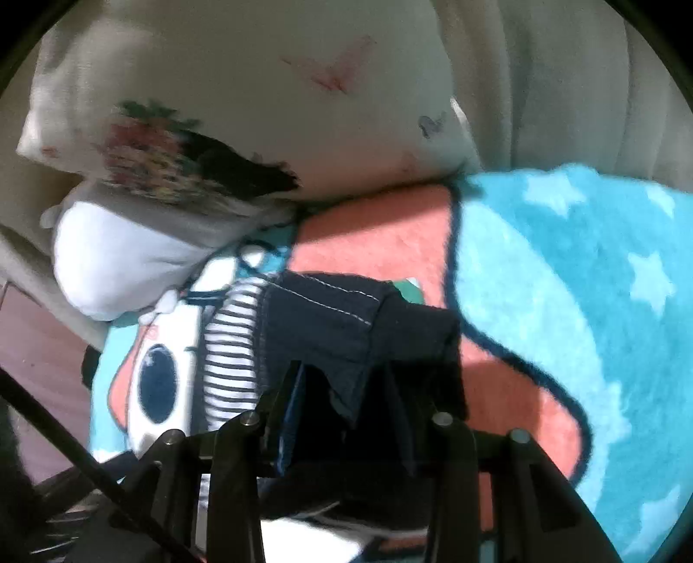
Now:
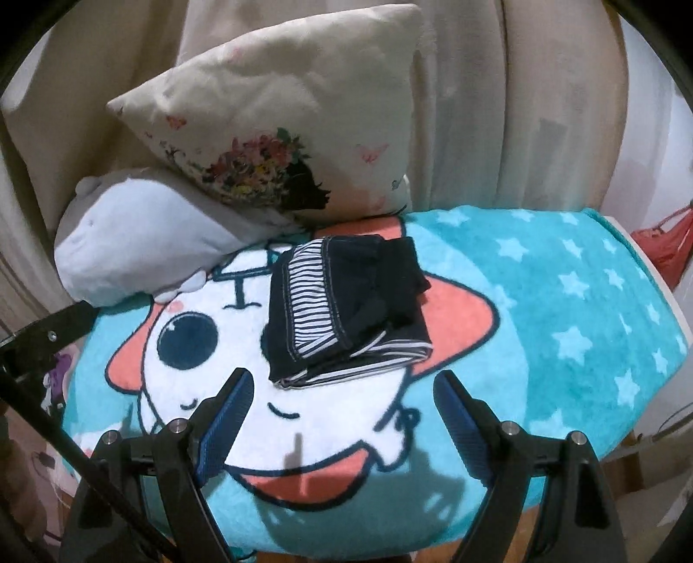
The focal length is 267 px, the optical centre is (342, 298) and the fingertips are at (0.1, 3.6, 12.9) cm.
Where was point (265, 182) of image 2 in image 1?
[173, 178]
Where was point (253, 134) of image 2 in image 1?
[102, 130]
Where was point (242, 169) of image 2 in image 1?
[135, 172]
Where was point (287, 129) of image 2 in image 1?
[133, 99]
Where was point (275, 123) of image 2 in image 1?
[113, 99]
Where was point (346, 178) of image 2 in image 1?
[301, 132]
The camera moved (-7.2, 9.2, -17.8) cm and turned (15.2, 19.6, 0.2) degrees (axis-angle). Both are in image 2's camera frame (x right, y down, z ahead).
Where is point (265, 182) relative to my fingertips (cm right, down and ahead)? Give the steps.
Same point in image 1: (173, 178)
Lens distortion: too large to triangulate
Depth ≈ 29.2 cm
Right of the camera ≈ -9.4 cm
Down from the camera ≈ -14.1 cm
From the fingertips = (right, down, depth) - fingertips = (-9.4, -14.1, 29.2) - (0.1, 3.6, 12.9) = (-9.5, -17.7, 16.3) cm
Between the fingers? no
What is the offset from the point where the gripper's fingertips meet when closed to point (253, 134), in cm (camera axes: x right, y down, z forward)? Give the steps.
Same point in image 1: (102, 130)
Lens distortion: too large to triangulate
Depth ≈ 23.2 cm
Right of the camera ≈ -9.5 cm
Down from the camera ≈ -17.4 cm
From the fingertips = (right, down, depth) - fingertips = (-9.5, -17.4, 23.2) - (0.1, 3.6, 12.9) = (-9.6, -21.0, 10.3) cm
Between the fingers? no
